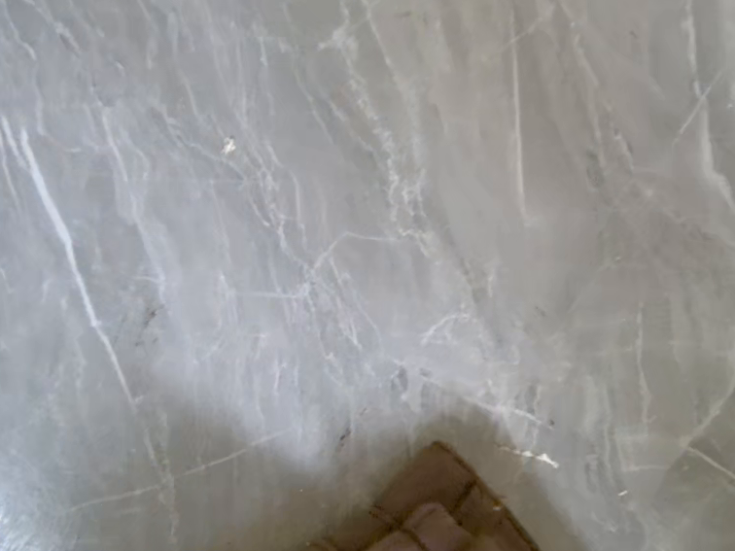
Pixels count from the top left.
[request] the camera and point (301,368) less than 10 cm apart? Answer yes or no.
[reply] no
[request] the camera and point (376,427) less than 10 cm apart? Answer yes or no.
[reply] no
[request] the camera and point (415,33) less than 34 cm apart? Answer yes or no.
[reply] yes
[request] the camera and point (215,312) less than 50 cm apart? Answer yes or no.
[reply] yes
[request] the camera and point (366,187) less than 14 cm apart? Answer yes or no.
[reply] no
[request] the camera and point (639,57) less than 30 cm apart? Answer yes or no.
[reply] yes
